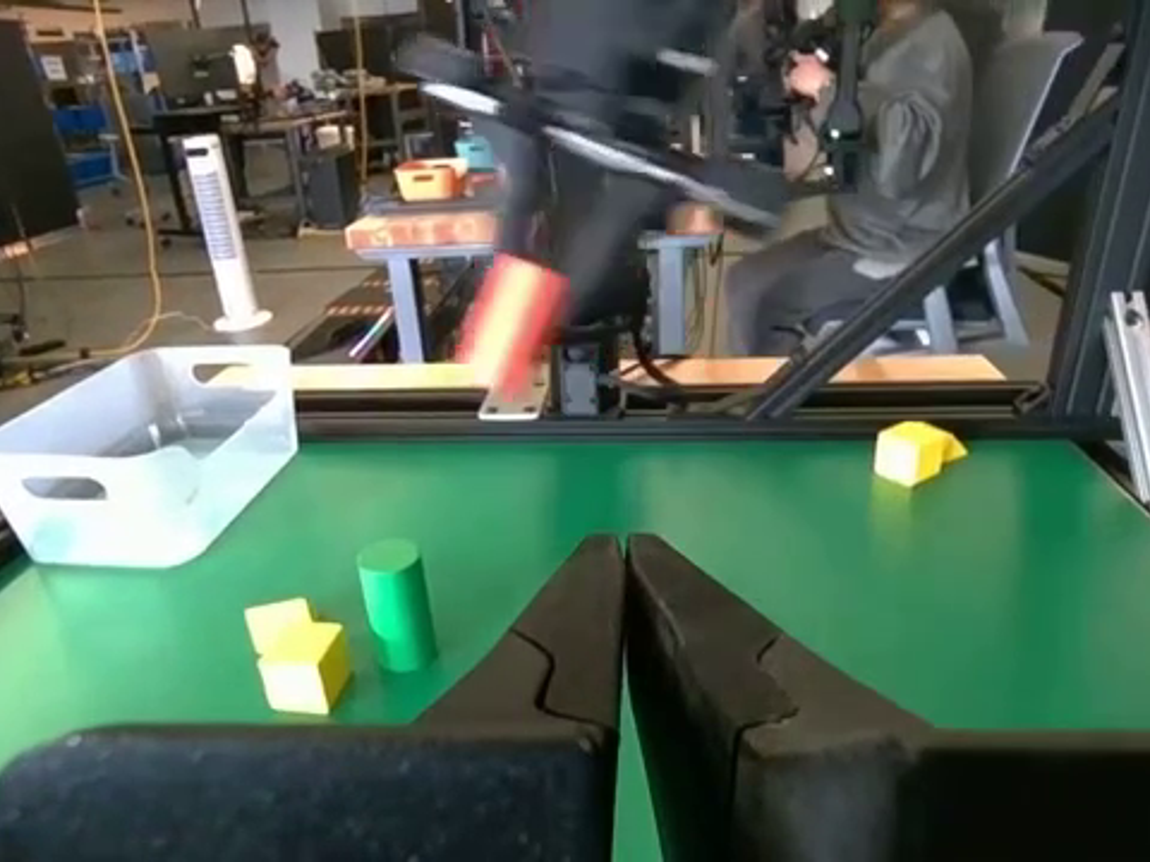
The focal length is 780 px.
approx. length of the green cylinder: 2.7 inches.
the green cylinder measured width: 1.2 inches.
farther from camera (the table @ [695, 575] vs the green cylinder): The green cylinder.
